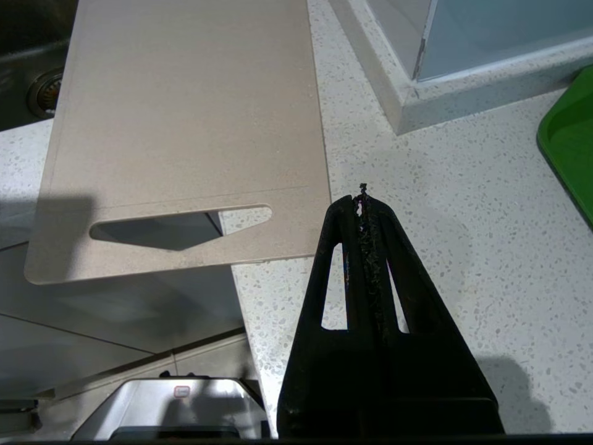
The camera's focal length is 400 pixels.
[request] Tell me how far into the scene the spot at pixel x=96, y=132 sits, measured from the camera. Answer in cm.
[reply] I'd estimate 39.2 cm.
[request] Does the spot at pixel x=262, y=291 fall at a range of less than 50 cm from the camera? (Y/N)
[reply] Y
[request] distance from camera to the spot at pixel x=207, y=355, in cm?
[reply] It's 108.9 cm away.
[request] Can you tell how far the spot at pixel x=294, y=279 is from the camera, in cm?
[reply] The camera is 30.1 cm from the spot at pixel x=294, y=279.
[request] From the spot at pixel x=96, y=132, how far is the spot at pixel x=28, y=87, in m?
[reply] My estimate is 0.411 m.
